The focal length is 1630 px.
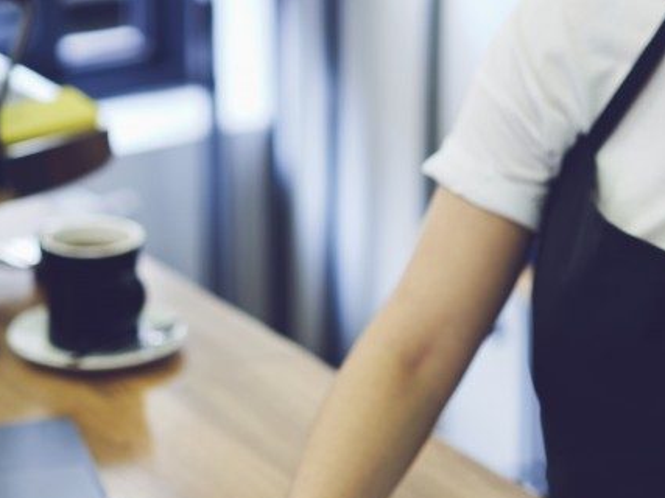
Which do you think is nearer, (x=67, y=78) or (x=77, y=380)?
(x=77, y=380)

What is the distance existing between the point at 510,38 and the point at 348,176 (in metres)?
1.86

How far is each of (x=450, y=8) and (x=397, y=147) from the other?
0.30 m

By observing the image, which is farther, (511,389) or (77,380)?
(511,389)

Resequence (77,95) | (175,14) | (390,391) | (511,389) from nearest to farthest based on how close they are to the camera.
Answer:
(390,391) < (77,95) < (511,389) < (175,14)

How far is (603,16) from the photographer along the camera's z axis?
1.32 m

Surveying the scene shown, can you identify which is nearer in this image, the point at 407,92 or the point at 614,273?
the point at 614,273

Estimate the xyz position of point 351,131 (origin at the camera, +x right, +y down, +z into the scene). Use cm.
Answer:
(4, -23, 316)

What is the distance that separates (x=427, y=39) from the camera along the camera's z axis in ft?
9.56

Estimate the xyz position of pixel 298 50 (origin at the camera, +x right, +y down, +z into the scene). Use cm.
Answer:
(-7, -39, 319)

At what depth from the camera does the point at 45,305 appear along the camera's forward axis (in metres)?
1.62

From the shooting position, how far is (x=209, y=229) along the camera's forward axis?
330 centimetres

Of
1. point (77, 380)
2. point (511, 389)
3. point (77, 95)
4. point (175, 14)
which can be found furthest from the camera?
point (175, 14)

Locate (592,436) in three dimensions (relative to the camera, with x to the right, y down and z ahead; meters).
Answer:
(0.21, 0.15, 1.33)

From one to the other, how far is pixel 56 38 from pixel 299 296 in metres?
0.72

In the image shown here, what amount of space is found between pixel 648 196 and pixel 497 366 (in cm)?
167

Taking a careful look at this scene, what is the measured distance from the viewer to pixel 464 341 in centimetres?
130

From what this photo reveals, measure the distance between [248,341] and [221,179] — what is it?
1.65m

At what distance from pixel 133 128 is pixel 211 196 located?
25 cm

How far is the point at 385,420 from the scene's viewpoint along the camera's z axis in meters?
1.24

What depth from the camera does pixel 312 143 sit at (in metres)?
3.22

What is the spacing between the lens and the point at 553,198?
1.34 meters

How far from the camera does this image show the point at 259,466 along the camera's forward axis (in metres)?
1.36
